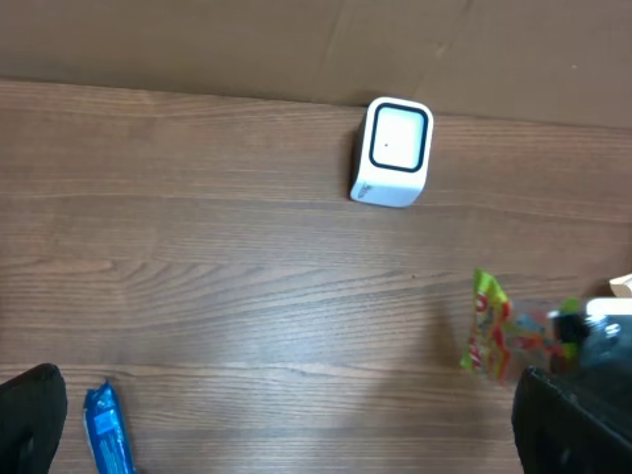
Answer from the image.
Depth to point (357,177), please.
Relative to the camera, point (357,177) sits at a depth of 55.9 cm.
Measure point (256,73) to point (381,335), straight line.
The estimated distance from point (381,335) to point (256,73) is 39.1 cm.
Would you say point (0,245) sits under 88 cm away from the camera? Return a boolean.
True
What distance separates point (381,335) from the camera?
In camera coordinates, point (381,335) has a depth of 55.0 cm.
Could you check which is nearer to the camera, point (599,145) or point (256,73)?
Of point (599,145) and point (256,73), the lower depth value goes to point (256,73).
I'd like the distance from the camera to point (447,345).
The camera sees point (447,345) at a depth of 56.4 cm.
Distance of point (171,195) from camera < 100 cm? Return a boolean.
True
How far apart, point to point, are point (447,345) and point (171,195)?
The straight-line distance between point (447,345) and point (171,195) is 40.8 cm.
